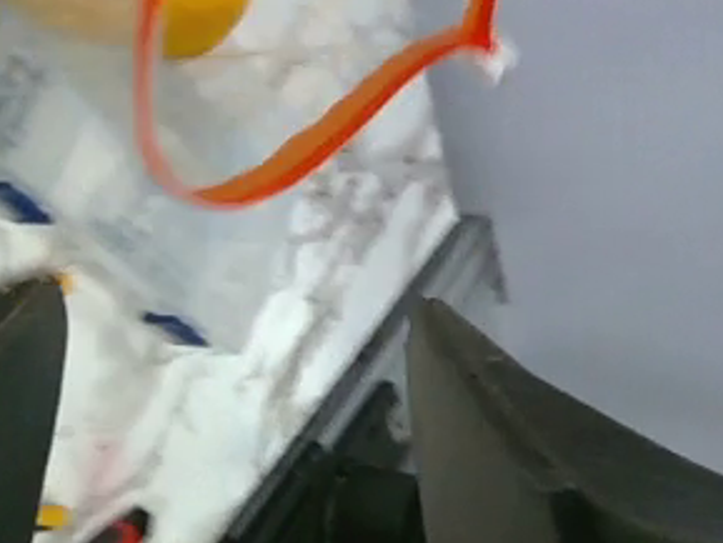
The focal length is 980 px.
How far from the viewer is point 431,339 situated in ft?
0.42

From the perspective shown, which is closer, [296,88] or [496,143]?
[296,88]

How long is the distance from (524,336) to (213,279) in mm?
496

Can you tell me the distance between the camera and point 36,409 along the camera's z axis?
12.9cm

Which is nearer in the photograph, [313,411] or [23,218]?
[23,218]

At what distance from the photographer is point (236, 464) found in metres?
0.57

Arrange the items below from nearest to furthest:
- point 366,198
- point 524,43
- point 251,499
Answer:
point 251,499 < point 366,198 < point 524,43

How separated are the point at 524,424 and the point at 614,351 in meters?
0.82

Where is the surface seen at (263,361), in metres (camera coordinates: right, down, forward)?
(-0.059, 0.053, 0.591)

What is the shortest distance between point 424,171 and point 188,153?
308 mm

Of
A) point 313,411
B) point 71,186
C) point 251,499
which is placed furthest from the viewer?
point 313,411

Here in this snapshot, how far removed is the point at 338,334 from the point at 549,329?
29.9 cm

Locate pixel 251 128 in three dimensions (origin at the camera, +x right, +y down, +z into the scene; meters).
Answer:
(-0.063, -0.082, 0.554)

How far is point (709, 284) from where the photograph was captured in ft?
2.65

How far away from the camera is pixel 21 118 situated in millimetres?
387

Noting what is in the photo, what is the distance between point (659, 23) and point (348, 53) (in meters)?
0.23

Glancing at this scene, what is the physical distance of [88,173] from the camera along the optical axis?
0.44 metres

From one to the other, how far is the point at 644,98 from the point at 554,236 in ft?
0.49

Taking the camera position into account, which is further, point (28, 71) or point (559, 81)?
point (559, 81)

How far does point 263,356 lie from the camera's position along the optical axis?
591 mm

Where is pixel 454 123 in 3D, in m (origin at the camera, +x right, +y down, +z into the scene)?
(0.076, -0.124, 0.818)

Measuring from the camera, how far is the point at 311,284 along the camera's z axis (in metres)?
0.63

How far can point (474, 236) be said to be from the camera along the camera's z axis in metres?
0.85
